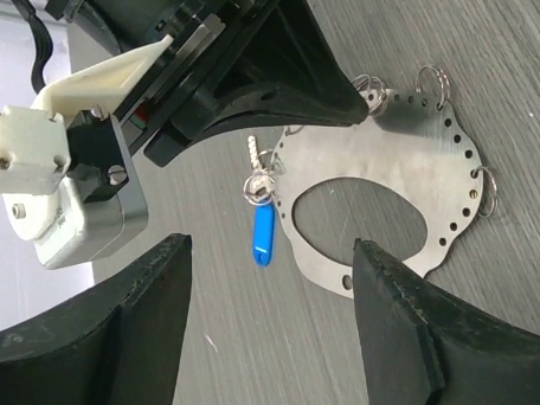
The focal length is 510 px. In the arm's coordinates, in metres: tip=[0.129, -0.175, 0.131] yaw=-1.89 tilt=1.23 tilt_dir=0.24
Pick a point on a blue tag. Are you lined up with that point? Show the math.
Blue tag: at (263, 231)
Spot straight below the gripper: (513, 238)
Error right in the picture ≈ -0.192 m
Error up in the picture ≈ -0.001 m
Picture right, in the arm's axes = (cos(yaw), sin(yaw)) = (cos(-1.89), sin(-1.89)) = (-0.314, -0.949)
Picture up, in the arm's axes = (-sin(yaw), cos(yaw)) = (0.949, -0.314)
Move = error right * picture right + error up * picture up = -0.192 * (-0.314, -0.949) + (-0.001) * (0.949, -0.314) = (0.059, 0.183) m
Goal = tip + move = (0.129, -0.175) + (0.059, 0.183) = (0.188, 0.008) m
Length of the move = sqrt(0.059^2 + 0.183^2) = 0.192 m
Lined up (within 0.02 m)? 0.192 >= 0.02, so no
